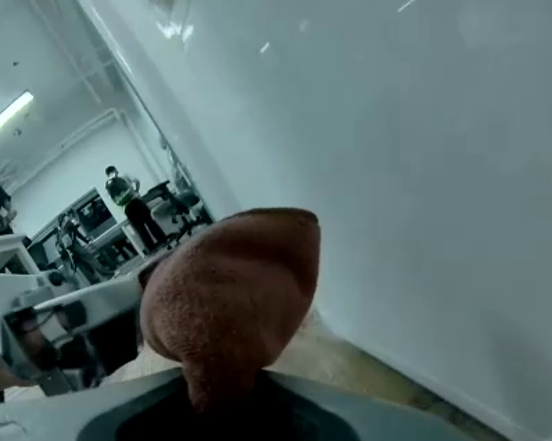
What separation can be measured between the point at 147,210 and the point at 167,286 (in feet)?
11.522

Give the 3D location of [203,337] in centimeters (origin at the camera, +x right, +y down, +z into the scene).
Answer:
(-2.8, 4.7, 7.2)

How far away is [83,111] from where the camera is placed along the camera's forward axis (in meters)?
2.882

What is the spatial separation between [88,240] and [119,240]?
0.620 meters

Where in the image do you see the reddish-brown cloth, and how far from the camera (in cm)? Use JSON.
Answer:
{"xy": [235, 280], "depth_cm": 8.7}

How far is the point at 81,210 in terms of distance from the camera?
3209 mm

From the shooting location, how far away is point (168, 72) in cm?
54.6

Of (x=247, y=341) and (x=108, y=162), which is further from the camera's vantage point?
(x=108, y=162)

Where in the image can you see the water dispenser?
[444, 158]

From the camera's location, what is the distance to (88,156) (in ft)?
10.487

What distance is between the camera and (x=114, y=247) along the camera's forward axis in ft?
10.745

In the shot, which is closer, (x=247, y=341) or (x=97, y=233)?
(x=247, y=341)

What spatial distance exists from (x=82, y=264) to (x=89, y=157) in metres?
2.248

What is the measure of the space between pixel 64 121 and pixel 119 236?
262.8 cm

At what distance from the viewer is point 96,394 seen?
0.039 meters

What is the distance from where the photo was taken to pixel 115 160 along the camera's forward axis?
3.455 m

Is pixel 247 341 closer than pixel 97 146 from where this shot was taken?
Yes

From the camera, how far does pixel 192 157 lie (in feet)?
1.959

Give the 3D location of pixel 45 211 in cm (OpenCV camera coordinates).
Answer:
(-477.5, -48.3, 282.8)
